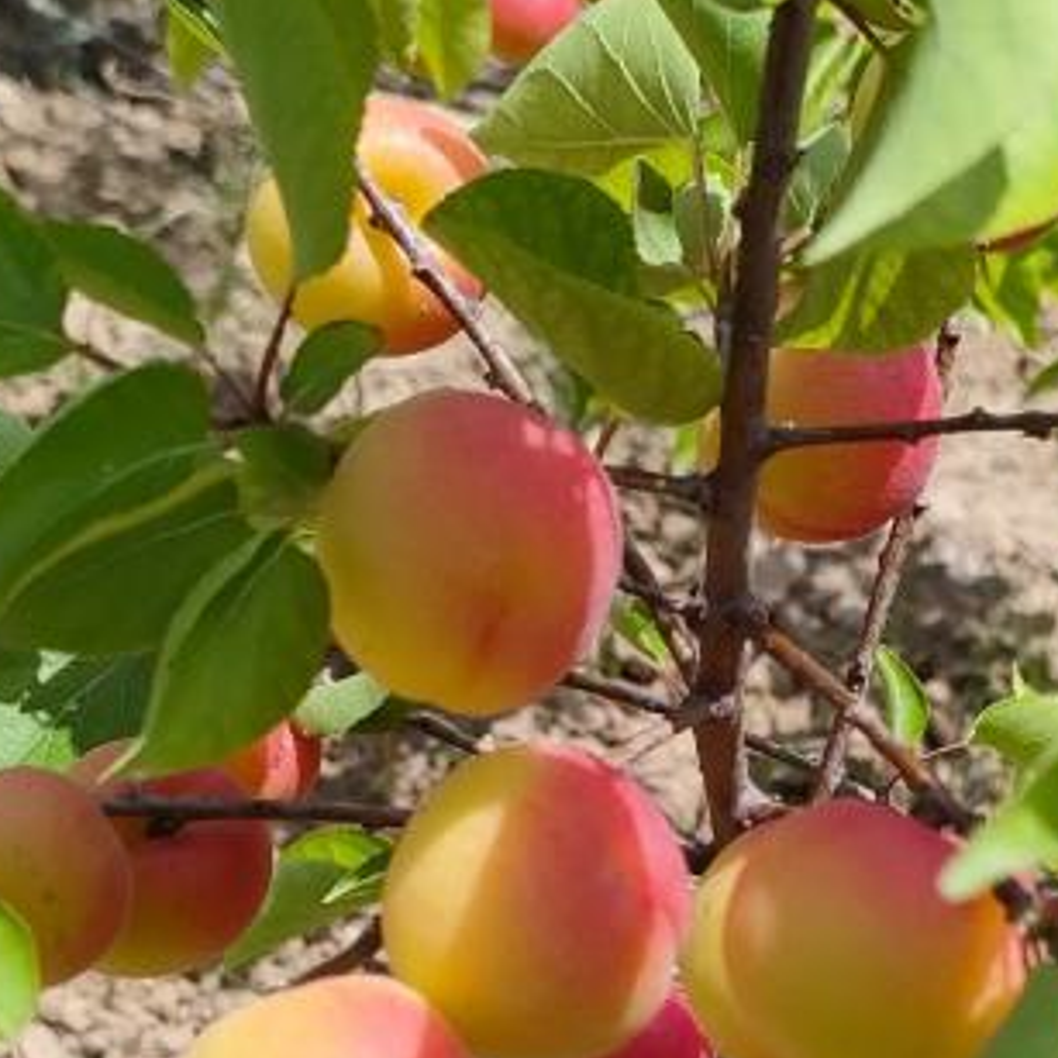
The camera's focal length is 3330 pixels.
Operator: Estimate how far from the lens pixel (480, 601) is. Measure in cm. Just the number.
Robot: 43
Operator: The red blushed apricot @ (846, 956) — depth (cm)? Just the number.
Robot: 42
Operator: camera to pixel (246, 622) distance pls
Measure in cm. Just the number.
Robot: 43
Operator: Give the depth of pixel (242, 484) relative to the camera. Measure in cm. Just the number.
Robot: 43
